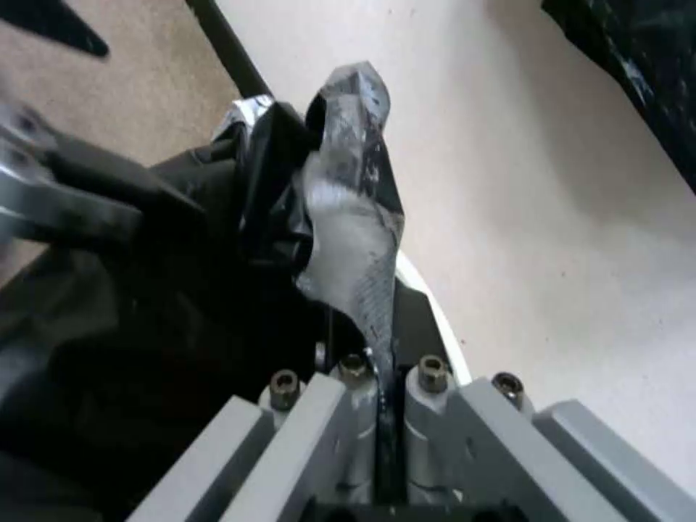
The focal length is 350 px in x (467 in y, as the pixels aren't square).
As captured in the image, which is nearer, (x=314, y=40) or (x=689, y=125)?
(x=689, y=125)

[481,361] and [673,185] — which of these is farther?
[481,361]

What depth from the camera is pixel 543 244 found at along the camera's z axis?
37.9 centimetres

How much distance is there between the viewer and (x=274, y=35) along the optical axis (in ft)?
1.79

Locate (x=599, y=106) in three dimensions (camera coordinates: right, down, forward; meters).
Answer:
(0.227, -0.106, 0.312)

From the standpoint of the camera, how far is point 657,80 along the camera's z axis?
0.22 m

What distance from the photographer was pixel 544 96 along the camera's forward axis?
0.34 metres

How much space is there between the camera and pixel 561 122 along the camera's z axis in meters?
0.34

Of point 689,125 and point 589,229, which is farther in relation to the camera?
point 589,229

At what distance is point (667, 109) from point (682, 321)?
17.9 cm

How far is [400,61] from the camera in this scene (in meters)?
0.43

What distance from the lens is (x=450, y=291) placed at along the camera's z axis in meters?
0.48

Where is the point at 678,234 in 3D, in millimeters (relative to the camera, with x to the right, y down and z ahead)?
(289, -19, 301)

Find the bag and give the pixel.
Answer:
[348, 238]

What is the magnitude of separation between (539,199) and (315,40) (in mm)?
339

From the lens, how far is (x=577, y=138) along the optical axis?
0.33m

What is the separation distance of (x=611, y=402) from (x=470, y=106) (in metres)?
0.29

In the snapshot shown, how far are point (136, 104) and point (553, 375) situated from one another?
2.094 ft
